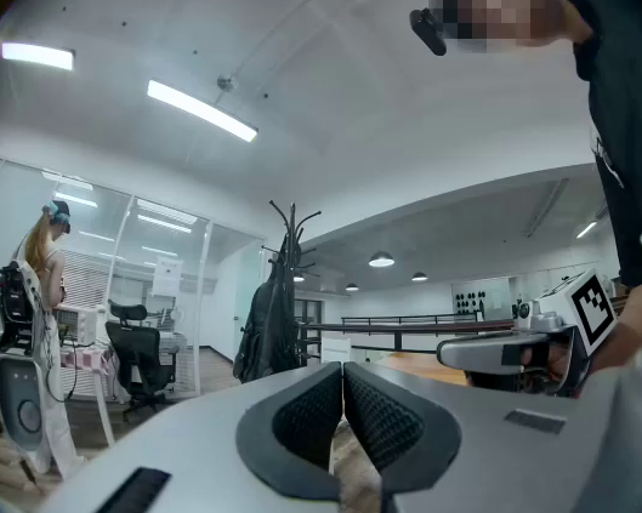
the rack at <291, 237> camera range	1.0 m
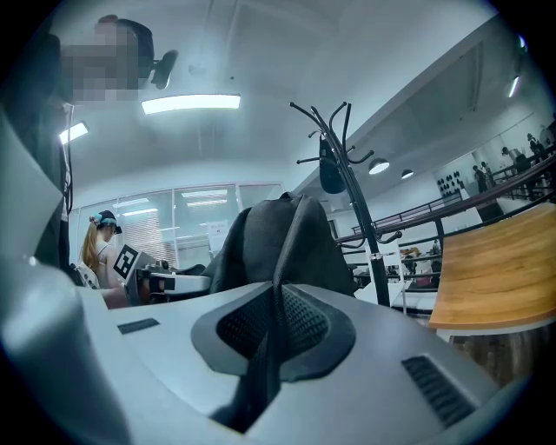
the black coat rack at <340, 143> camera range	0.5 m
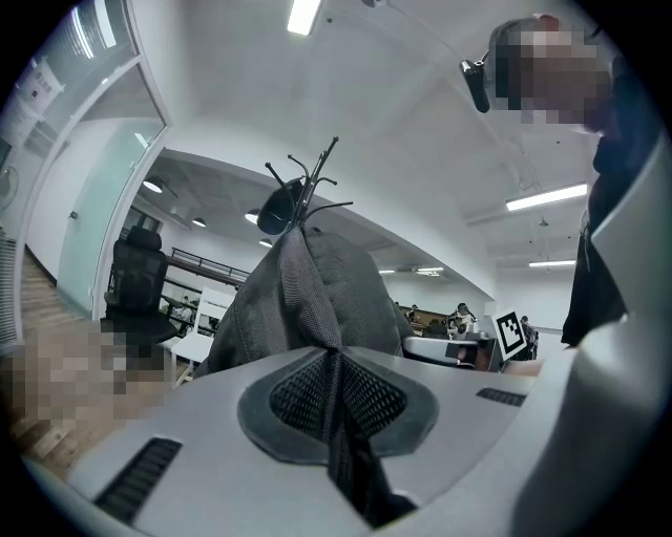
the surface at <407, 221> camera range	2.4 m
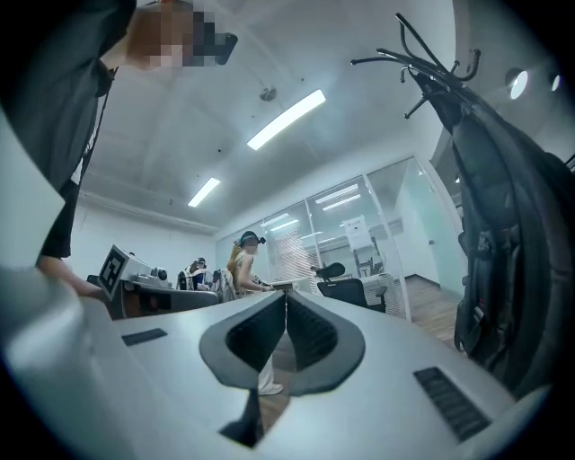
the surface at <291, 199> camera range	2.7 m
